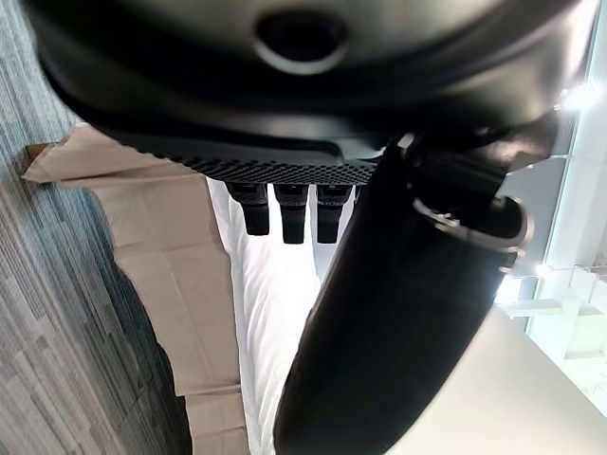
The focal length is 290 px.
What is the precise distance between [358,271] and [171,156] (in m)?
0.06

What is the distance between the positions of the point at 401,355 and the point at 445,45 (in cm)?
6.7

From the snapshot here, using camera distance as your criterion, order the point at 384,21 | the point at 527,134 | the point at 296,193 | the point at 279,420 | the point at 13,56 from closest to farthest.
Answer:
the point at 384,21 < the point at 527,134 < the point at 279,420 < the point at 296,193 < the point at 13,56

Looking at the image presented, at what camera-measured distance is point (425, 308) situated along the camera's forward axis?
6.9 cm

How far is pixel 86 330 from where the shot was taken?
0.92 meters

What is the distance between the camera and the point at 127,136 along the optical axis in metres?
0.06

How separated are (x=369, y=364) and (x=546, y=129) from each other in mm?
70

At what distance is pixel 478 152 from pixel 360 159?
2.9 centimetres

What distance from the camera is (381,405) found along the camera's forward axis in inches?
3.11

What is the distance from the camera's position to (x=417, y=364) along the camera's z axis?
75mm

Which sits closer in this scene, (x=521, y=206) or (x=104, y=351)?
(x=521, y=206)

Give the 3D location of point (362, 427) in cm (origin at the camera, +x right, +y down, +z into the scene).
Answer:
(1.3, 5.4, 8.2)

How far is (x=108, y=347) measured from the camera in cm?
99.8

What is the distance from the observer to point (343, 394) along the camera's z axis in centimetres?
7.9

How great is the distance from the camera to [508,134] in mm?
63

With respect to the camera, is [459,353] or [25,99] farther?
[25,99]

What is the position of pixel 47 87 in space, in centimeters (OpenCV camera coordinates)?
(-78.0, -43.6, 82.3)

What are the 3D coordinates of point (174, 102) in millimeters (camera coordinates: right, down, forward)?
(-27, -26, 55)

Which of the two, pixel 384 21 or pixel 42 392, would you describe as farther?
pixel 42 392

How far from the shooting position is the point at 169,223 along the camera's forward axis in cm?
85.4

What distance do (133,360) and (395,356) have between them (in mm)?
1349

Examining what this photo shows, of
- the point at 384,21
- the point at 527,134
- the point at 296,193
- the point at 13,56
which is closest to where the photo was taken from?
the point at 384,21

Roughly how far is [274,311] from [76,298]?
607mm
